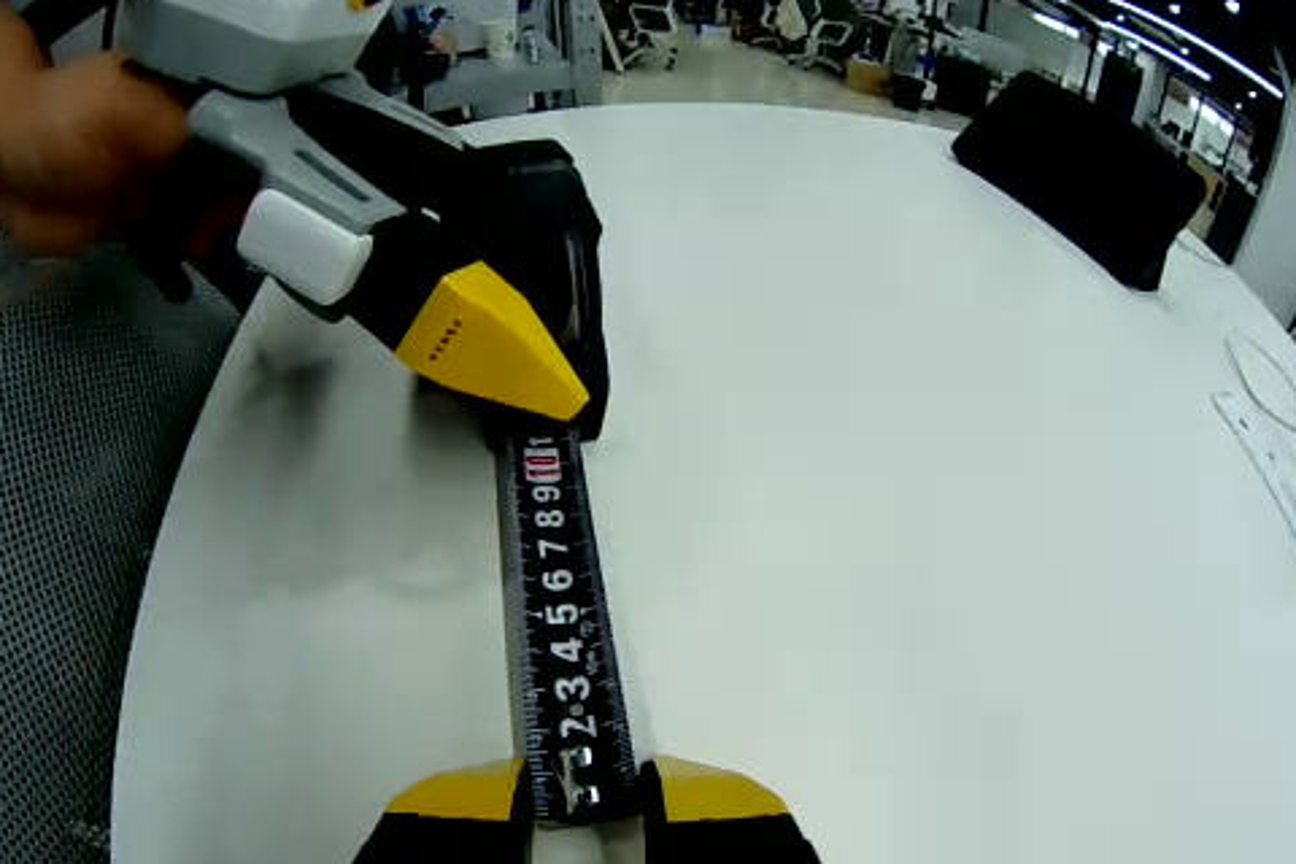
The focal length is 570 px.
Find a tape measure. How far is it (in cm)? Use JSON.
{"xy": [568, 706], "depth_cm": 12.1}
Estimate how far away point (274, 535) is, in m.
0.173
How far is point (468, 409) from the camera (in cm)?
20.1
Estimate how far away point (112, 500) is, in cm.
18.2
